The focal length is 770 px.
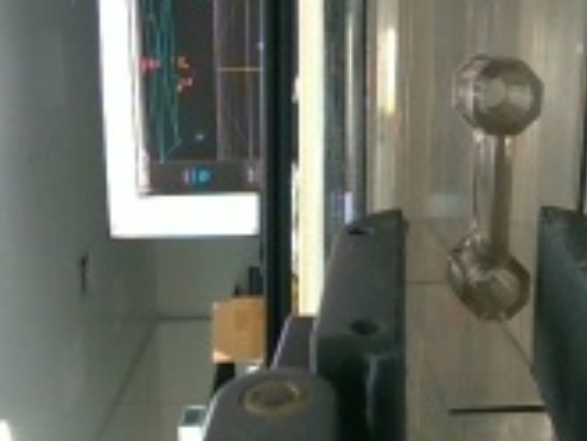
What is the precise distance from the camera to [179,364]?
13.349 feet

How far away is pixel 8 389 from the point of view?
11.197 feet

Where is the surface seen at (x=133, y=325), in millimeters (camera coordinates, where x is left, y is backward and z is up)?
(780, -4028, -527)

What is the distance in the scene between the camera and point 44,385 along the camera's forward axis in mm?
3672

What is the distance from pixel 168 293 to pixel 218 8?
2583 millimetres

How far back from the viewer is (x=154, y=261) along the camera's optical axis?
13.047 ft

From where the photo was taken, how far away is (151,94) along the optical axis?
5.276 ft

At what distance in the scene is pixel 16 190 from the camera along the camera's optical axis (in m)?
3.434

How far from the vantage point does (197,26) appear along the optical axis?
5.220ft

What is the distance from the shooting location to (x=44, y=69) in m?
3.607

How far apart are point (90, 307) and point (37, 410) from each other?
0.571 m

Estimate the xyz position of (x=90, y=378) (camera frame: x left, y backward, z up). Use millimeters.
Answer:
(994, -4060, -796)

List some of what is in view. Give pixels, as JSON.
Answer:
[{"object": "clear dumbbell-shaped drawer handle", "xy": [492, 190]}]

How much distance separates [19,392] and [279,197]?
2.841 meters

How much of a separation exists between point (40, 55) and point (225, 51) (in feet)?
7.337
